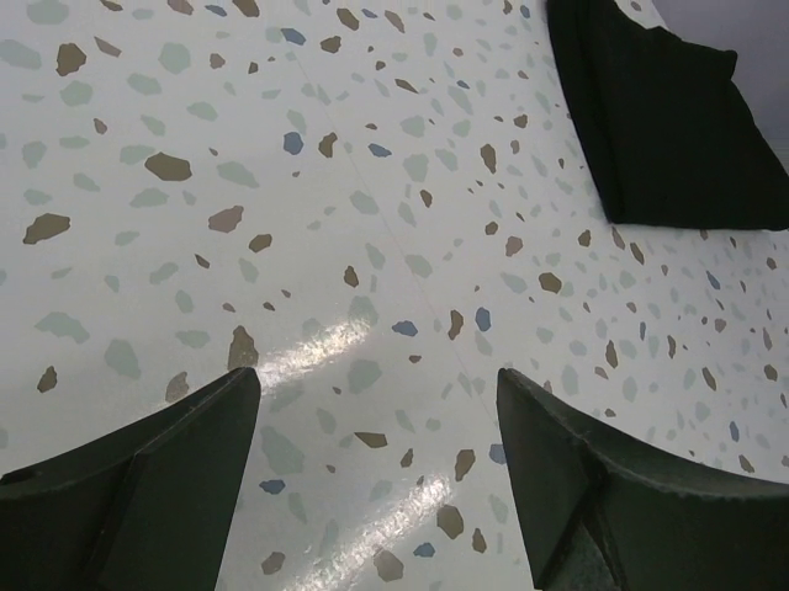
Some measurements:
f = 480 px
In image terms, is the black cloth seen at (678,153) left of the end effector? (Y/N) N
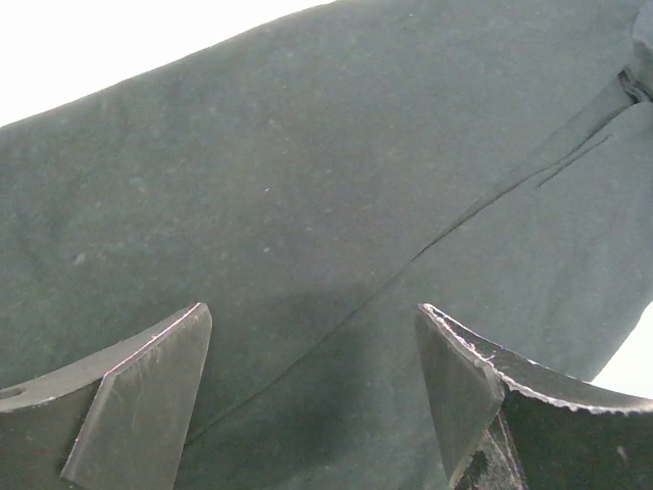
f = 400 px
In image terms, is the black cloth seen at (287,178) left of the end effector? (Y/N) Y
